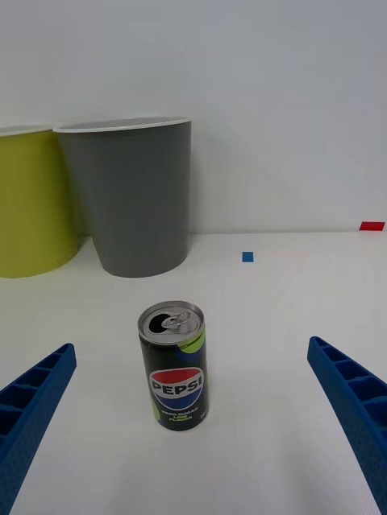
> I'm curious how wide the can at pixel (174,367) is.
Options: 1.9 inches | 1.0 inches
1.9 inches
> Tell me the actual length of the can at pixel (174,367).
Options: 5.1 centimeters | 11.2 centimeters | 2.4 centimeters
11.2 centimeters
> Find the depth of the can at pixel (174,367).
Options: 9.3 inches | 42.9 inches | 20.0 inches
9.3 inches
